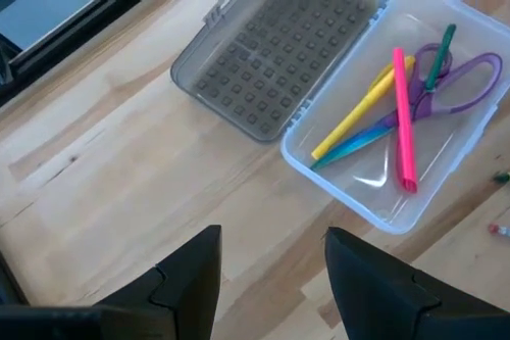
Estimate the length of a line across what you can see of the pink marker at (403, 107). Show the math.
Physical span ≈ 14.1 cm
Edge pixels: (401, 48), (408, 191)
Span in pixels = √((408 − 401)² + (191 − 48)²) = 143 px
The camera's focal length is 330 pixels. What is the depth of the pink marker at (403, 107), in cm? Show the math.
Depth = focal length × physical span / span in pixels = 330 × 14.1 / 143 = 32.5 cm
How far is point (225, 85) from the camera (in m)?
0.35
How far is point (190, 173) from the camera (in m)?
0.34
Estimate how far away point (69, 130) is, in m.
0.36
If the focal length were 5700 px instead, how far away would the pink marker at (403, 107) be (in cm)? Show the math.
Depth = focal length × physical span / span in pixels = 5700 × 14.1 / 143 = 562.0 cm
